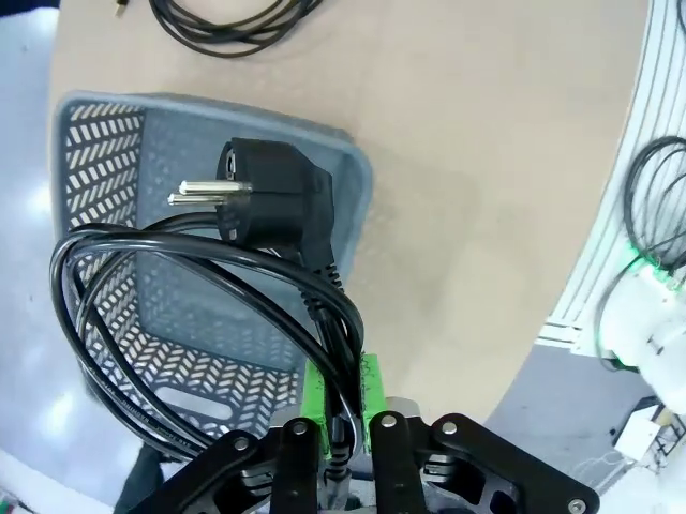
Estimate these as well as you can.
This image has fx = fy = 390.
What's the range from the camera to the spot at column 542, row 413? The spot at column 542, row 413 is at a depth of 147.8cm.
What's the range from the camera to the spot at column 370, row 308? The spot at column 370, row 308 is at a depth of 40.8cm.
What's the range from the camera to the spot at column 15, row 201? The spot at column 15, row 201 is at a depth of 119.2cm.
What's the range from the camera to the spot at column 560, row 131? The spot at column 560, row 131 is at a depth of 31.3cm.
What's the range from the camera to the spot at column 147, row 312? The spot at column 147, row 312 is at a depth of 41.6cm.
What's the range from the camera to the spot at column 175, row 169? The spot at column 175, row 169 is at a depth of 34.0cm.
